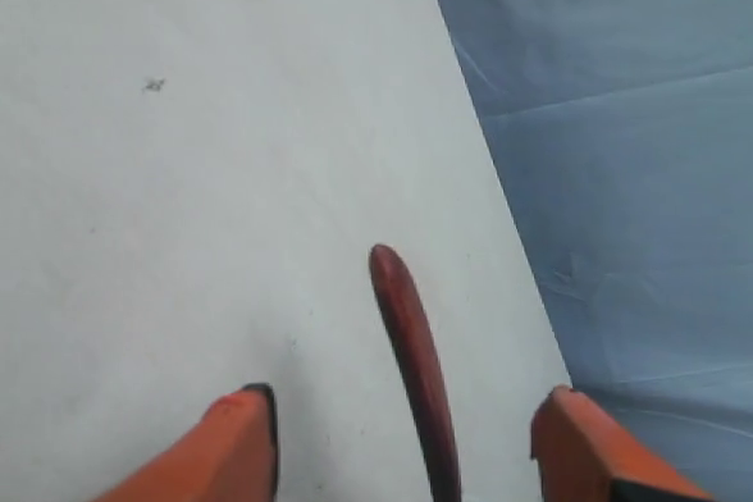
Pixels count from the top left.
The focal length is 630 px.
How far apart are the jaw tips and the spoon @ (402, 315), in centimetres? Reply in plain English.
The gap from the gripper tips to the spoon @ (402, 315) is around 2.7 cm.

